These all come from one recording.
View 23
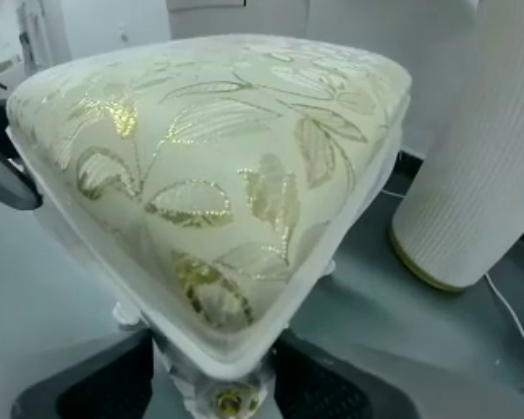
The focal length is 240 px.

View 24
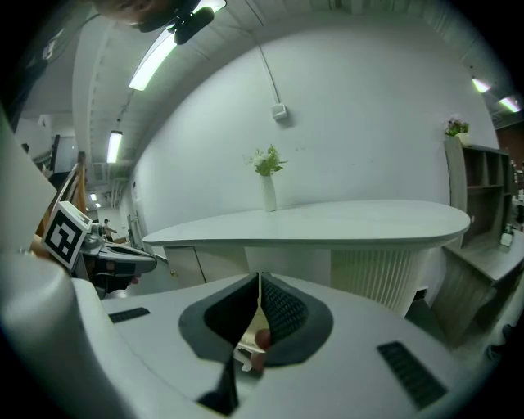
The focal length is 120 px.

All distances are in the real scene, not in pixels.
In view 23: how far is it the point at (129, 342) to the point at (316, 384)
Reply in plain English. Roughly 66 mm in a straight line.
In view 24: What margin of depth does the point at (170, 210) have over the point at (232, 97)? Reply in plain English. The point at (170, 210) is 671 mm farther back.
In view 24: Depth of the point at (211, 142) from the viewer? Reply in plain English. The camera is 890 mm from the point at (211, 142).
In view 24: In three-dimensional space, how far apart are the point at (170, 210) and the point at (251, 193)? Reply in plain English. It comes to 1280 mm.
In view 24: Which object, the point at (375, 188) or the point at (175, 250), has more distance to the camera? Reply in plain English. the point at (375, 188)
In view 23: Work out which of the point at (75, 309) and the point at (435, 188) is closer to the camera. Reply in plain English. I'd say the point at (75, 309).
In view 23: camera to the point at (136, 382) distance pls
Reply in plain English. 70 mm or so.
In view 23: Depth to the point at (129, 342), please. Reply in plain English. Somewhere near 74 mm.
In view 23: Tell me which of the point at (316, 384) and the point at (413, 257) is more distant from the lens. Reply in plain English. That would be the point at (413, 257).
